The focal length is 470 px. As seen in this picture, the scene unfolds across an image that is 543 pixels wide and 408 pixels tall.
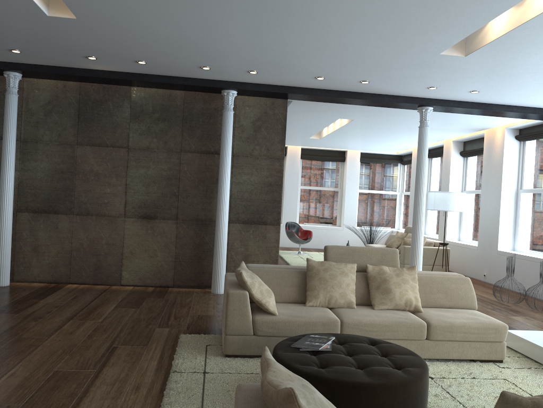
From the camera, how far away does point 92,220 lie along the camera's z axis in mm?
6788

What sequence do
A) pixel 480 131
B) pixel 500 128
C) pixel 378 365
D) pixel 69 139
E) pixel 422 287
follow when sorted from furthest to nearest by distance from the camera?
pixel 480 131, pixel 500 128, pixel 69 139, pixel 422 287, pixel 378 365

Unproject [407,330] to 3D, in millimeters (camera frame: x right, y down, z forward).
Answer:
(1197, 1113, 4138)

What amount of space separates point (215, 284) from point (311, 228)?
7632mm

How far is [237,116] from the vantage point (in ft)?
23.0

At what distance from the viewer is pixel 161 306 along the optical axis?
574 centimetres

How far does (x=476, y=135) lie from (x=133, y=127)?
713cm

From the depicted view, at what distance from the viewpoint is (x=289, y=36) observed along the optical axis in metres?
4.66

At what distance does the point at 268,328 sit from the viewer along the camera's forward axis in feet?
13.1

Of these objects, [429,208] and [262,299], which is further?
[429,208]

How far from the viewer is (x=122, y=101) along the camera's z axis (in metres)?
6.81

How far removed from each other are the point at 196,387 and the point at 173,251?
12.3 feet

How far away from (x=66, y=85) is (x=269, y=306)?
4719mm

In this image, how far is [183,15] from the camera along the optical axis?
4270 mm

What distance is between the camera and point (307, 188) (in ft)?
47.1

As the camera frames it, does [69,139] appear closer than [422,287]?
No

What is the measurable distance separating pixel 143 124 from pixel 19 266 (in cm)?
267

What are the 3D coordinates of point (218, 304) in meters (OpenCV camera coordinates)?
(-0.68, 1.29, 6.03)

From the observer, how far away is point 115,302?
5824 mm

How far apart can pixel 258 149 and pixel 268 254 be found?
1.59 m

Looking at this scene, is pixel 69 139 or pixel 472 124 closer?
pixel 69 139

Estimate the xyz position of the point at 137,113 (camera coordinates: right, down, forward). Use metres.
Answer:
(-1.95, -1.31, 6.84)

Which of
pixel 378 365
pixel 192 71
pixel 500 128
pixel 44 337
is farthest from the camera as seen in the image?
pixel 500 128
